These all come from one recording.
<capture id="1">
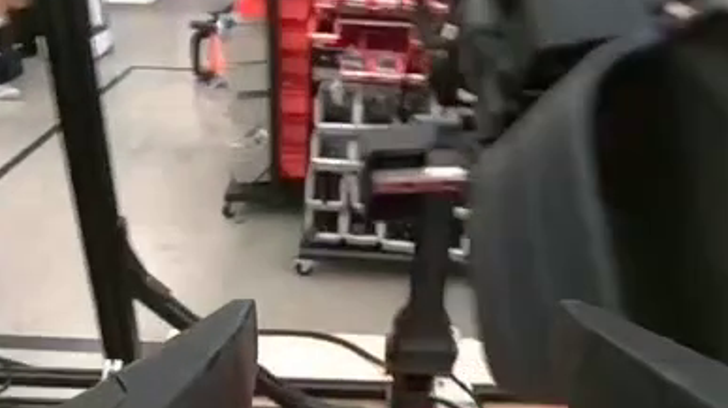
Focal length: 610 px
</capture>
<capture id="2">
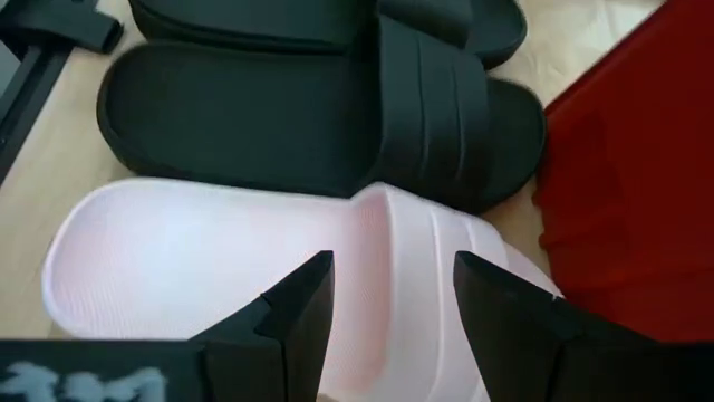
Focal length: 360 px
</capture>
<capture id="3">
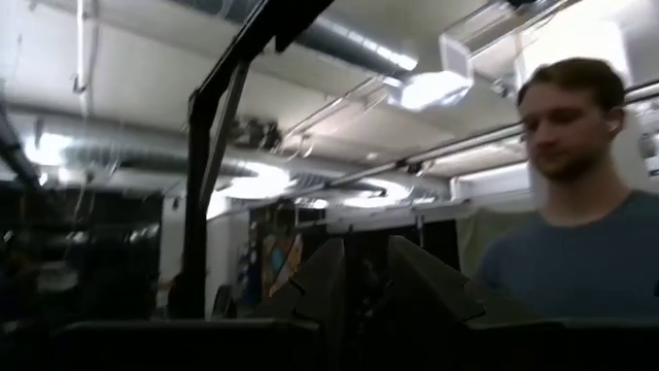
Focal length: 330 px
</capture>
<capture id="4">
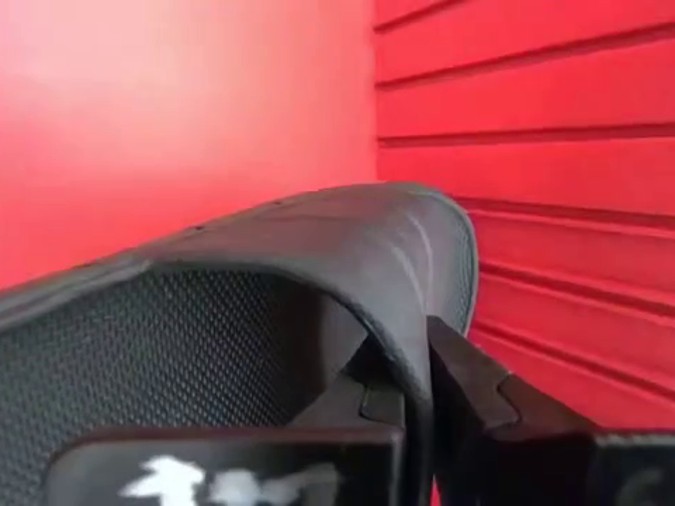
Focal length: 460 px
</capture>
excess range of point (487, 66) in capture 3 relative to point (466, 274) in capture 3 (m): 0.6
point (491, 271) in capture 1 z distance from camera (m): 0.2
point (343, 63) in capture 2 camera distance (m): 0.2
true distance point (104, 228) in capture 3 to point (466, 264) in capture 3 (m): 4.8
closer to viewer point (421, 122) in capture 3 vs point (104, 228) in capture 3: point (421, 122) in capture 3
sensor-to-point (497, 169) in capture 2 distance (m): 0.2
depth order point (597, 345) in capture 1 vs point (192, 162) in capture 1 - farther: point (192, 162) in capture 1
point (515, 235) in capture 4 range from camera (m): 0.2
